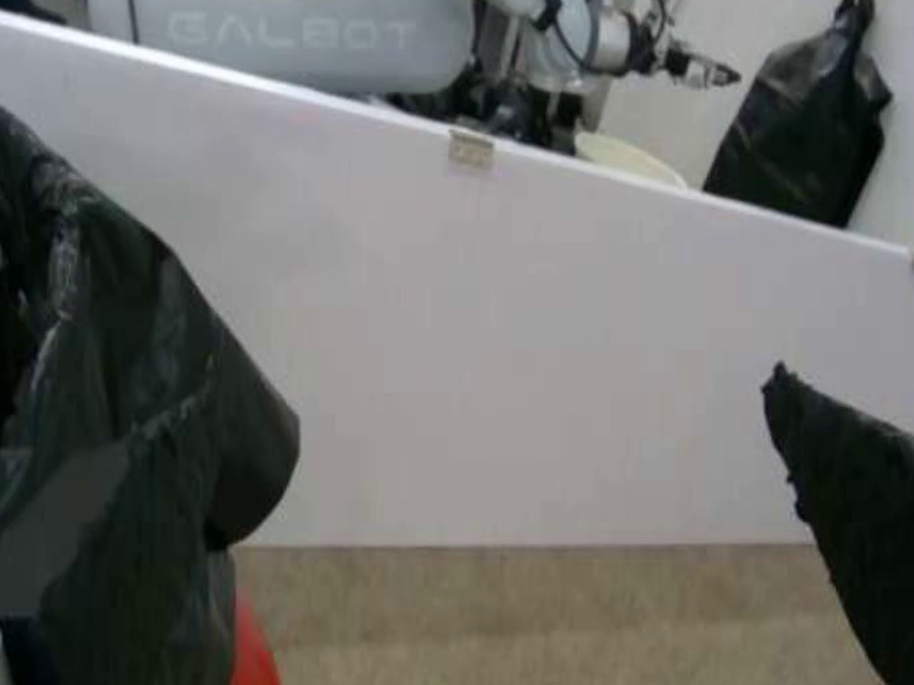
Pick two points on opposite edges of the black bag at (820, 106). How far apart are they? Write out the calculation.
Physical size ≈ 25.2 cm
Edge pixels: (756, 76), (882, 135)
Size in the image = √((882 - 756)² + (135 - 76)²) = 139 px
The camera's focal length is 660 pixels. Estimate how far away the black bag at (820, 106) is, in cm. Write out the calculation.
Depth = focal length × physical size / size in the image = 660 × 25.2 / 139 = 119.7 cm
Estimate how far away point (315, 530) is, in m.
0.76
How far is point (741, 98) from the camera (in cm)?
142.1
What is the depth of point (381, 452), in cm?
74.1
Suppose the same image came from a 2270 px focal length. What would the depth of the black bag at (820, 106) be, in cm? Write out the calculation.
Depth = focal length × physical size / size in the image = 2270 × 25.2 / 139 = 411.5 cm
